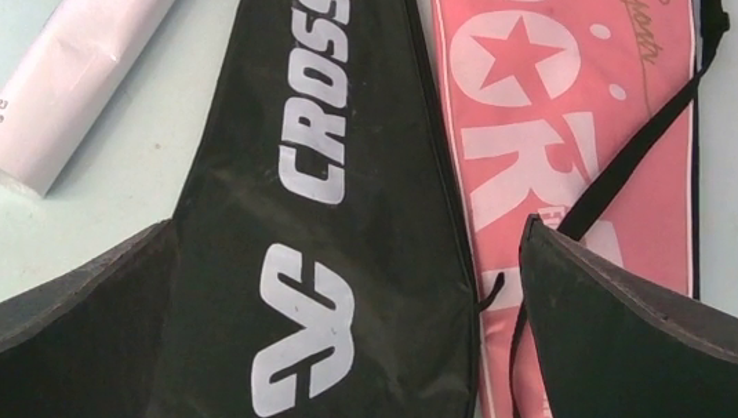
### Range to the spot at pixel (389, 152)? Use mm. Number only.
454

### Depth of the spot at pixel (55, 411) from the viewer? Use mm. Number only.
87

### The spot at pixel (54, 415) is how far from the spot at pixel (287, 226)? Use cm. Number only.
33.4

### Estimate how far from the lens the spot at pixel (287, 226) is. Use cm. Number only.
42.1

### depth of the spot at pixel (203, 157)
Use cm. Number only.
44.9

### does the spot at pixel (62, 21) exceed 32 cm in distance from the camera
yes

